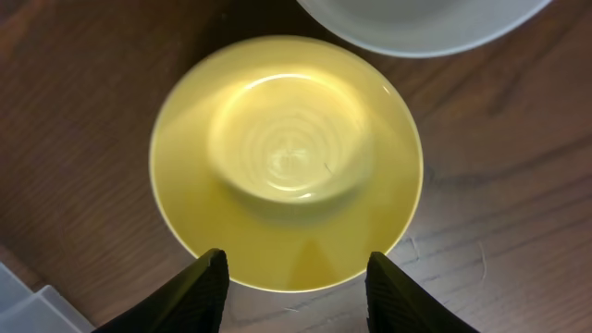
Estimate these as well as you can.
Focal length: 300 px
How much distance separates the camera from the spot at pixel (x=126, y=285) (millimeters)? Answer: 213 mm.
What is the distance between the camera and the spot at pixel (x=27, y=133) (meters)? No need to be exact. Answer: 0.18 m.
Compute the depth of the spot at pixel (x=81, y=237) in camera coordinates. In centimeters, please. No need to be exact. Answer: 20 cm.
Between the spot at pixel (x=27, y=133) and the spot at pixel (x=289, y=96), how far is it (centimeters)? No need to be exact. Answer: 16 cm.
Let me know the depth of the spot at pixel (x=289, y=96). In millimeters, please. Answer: 163 mm.
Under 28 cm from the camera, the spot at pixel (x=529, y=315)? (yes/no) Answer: Yes.
